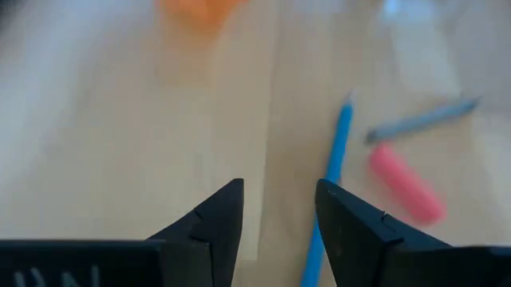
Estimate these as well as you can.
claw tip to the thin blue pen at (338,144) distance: 7.1 centimeters
